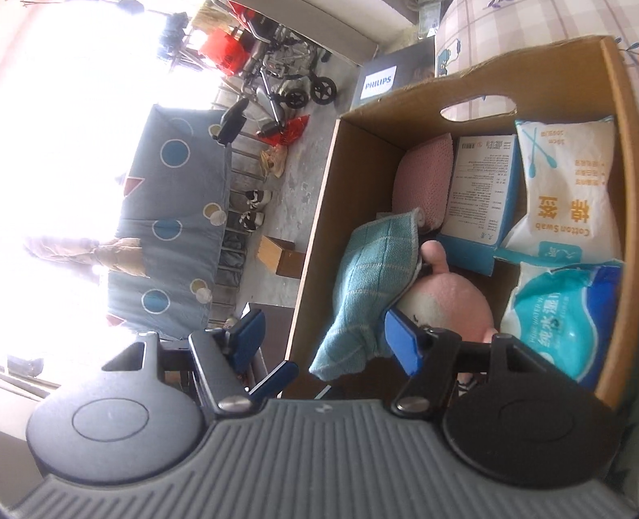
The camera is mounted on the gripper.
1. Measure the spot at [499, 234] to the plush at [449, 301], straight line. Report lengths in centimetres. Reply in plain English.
Best guess: 7.9 centimeters.
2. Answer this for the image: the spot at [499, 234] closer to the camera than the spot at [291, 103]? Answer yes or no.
yes
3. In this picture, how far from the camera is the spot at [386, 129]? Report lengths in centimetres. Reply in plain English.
Roughly 31.3 centimeters from the viewpoint.
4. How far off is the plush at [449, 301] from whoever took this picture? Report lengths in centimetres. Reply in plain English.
The camera is 22.1 centimeters from the plush at [449, 301].
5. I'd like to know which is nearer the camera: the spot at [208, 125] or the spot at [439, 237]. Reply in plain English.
The spot at [439, 237] is nearer the lens.
